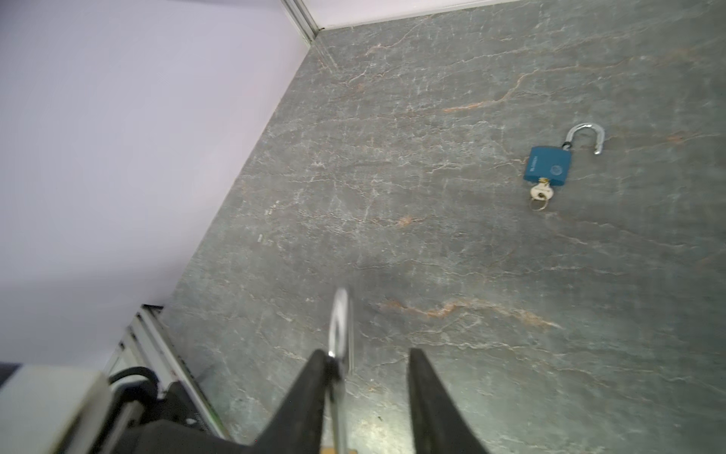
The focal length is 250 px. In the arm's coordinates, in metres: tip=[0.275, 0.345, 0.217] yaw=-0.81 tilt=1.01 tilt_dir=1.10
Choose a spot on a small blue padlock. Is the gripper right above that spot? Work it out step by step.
Small blue padlock: at (548, 164)
Spot straight below the gripper: (364, 363)
Gap right in the picture ~ 0.122 m
Gap up in the picture ~ 0.169 m
Picture right, in the arm's axes = (cos(yaw), sin(yaw)) = (cos(-0.81), sin(-0.81)) = (0.689, -0.724)
Picture up, in the arm's axes = (-sin(yaw), cos(yaw)) = (0.724, 0.689)
Move = gap right * picture right + gap up * picture up = 0.122 * (0.689, -0.724) + 0.169 * (0.724, 0.689) = (0.206, 0.028) m
Target = tip + move = (0.275, 0.345) + (0.206, 0.028) = (0.481, 0.373) m
Distance to move = sqrt(0.206**2 + 0.028**2) = 0.208 m
Lined up (within 0.02 m)? 0.208 >= 0.02, so no
